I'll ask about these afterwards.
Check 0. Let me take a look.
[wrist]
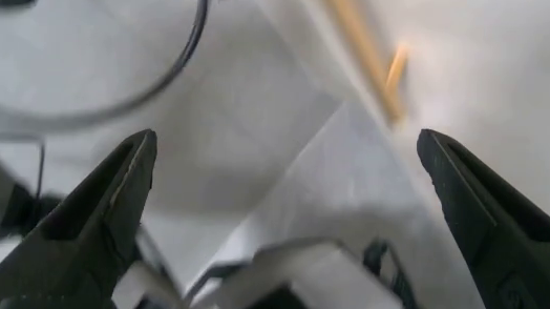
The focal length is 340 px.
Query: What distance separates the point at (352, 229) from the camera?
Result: ~78.9 centimeters
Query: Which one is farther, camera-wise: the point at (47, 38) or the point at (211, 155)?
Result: the point at (211, 155)
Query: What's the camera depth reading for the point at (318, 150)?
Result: ~94.6 centimeters
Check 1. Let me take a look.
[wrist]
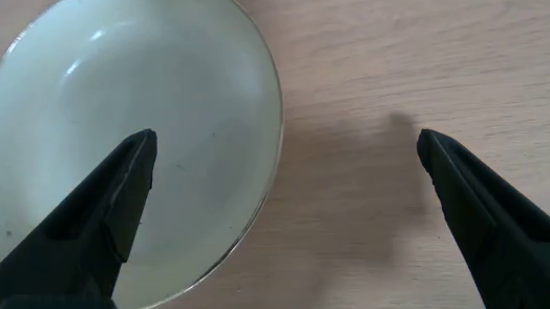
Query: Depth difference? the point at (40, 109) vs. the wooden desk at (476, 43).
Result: ~3.9 centimeters
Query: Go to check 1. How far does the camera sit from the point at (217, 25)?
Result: ~16.0 centimeters
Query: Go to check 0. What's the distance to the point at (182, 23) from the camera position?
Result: ~66.1 centimeters
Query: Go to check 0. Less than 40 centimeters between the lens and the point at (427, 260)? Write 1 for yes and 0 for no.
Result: 0
